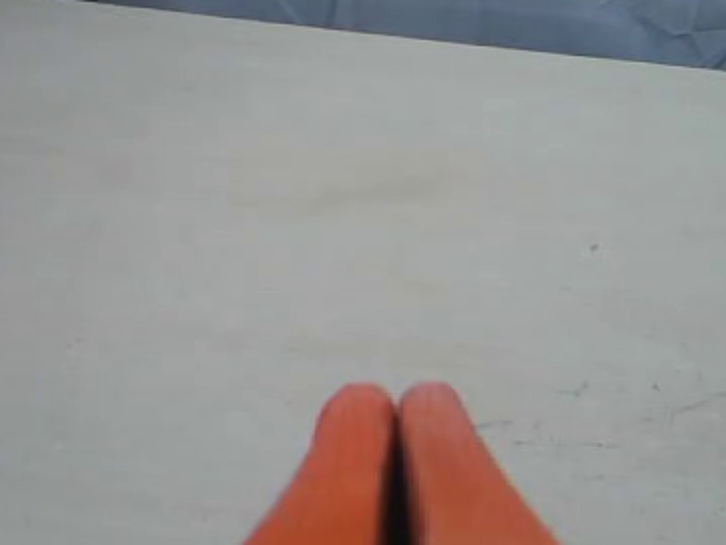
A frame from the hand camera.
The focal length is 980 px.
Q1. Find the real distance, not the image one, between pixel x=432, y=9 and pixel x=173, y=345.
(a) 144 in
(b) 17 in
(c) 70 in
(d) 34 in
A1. b

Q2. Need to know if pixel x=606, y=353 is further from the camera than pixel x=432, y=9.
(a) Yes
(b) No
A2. b

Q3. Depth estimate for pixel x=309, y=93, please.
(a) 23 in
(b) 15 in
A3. a

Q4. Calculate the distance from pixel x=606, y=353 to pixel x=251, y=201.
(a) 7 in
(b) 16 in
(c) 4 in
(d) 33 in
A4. a

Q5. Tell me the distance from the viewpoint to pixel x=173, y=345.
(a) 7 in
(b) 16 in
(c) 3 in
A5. b

